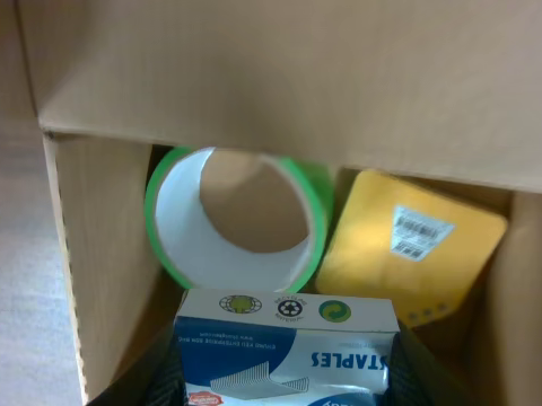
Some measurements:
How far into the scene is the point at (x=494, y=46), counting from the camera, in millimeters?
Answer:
around 83 millimeters
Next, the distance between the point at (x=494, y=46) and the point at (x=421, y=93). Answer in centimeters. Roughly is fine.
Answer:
around 2 centimeters
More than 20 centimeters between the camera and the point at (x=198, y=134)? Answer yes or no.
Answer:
no
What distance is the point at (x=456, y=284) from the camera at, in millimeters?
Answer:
around 193 millimeters
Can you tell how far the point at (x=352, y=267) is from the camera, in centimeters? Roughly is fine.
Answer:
around 20 centimeters
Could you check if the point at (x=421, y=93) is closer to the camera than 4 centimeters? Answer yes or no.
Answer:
no
